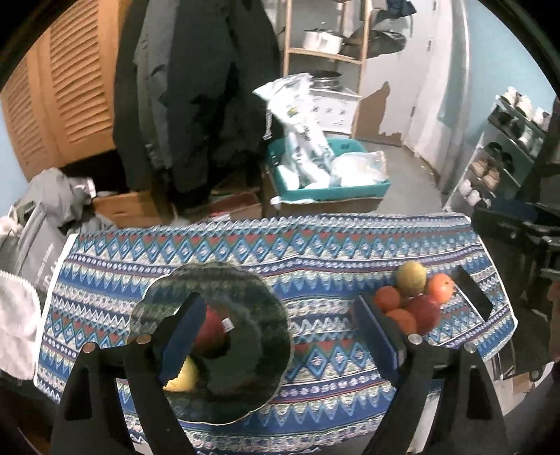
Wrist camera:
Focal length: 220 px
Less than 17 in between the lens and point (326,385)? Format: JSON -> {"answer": true}
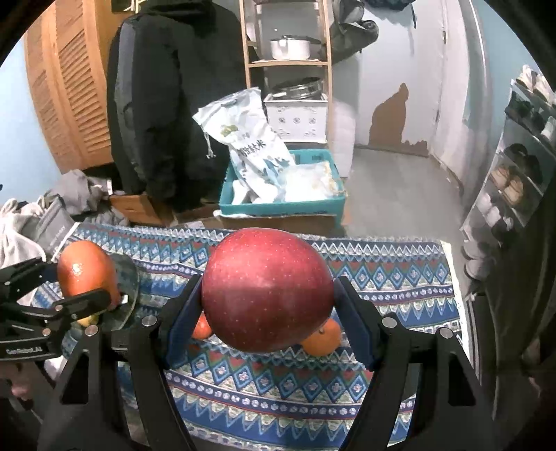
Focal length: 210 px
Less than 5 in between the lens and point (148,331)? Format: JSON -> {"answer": true}
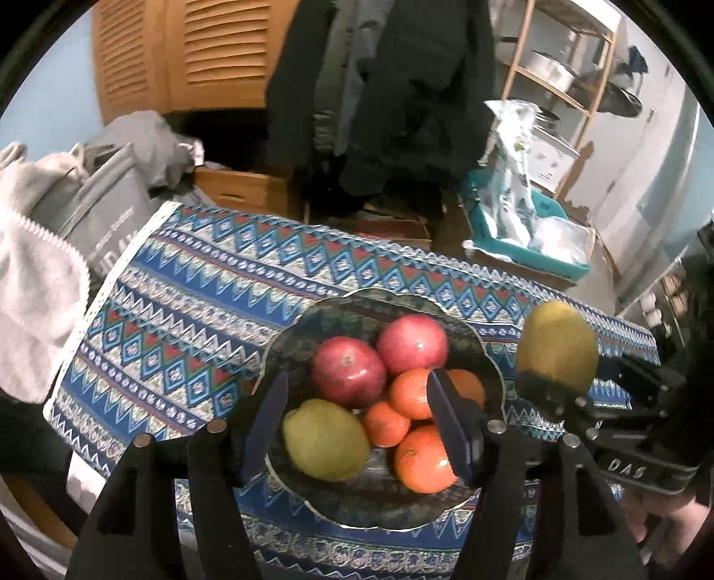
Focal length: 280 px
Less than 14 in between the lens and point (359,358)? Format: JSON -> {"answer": true}
